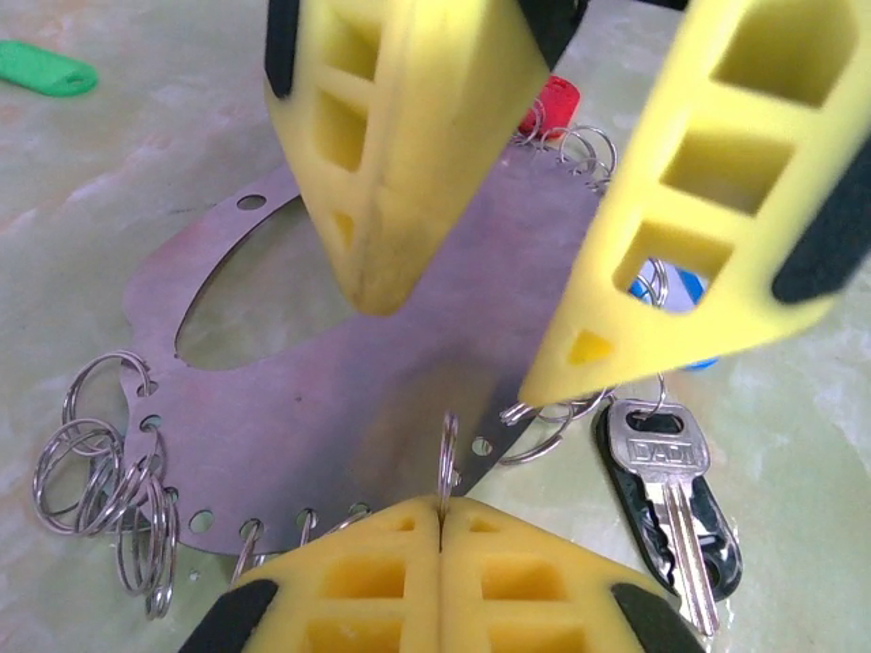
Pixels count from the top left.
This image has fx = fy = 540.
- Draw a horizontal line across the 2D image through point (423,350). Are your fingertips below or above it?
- Below
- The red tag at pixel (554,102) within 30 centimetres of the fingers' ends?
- Yes
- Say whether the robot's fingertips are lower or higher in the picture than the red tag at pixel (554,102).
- Lower
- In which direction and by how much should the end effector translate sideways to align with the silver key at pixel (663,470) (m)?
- 0.053 metres to the right
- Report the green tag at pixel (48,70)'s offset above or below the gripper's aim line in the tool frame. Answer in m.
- 0.059 metres up
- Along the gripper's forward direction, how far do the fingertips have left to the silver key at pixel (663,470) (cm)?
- 2.7 centimetres
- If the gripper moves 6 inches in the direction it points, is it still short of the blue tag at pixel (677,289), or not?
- No
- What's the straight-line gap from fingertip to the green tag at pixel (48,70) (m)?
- 0.225 metres
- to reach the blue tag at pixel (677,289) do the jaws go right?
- Yes
